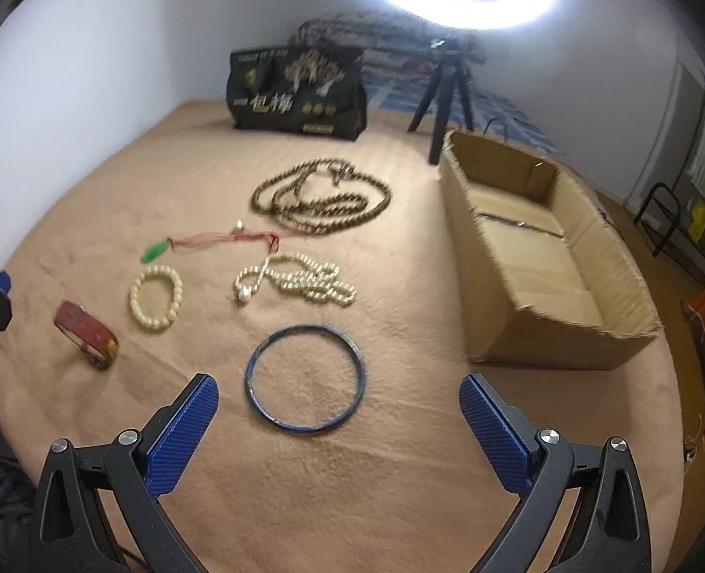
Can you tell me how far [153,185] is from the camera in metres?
0.291

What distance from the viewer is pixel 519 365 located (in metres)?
0.167

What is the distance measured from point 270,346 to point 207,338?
45 mm

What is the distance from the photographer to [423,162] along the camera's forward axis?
14.05 inches

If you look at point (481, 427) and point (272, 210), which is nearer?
point (481, 427)

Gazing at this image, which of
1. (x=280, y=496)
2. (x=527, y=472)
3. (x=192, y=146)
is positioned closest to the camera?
(x=527, y=472)

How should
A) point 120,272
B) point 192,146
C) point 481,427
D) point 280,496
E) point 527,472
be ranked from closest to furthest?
point 527,472, point 481,427, point 280,496, point 120,272, point 192,146

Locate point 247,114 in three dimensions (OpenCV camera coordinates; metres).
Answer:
(-0.171, -0.287, 0.391)

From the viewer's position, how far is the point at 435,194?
0.299m

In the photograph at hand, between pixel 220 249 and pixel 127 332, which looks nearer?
pixel 127 332

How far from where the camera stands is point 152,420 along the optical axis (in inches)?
2.64

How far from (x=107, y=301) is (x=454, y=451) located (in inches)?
11.19

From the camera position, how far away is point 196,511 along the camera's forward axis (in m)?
0.101

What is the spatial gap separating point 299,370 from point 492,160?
0.316m

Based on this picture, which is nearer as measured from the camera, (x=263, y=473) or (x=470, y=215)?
(x=263, y=473)

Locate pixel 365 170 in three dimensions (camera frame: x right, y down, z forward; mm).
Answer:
(17, -137, 321)

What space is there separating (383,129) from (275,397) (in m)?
0.444

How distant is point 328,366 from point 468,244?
124 mm

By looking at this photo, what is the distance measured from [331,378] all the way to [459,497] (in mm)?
104

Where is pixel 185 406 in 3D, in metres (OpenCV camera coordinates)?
(-0.055, 0.040, 0.077)

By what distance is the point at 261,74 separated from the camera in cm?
34.6

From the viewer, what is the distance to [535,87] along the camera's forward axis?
1041mm

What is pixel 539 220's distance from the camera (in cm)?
28.0
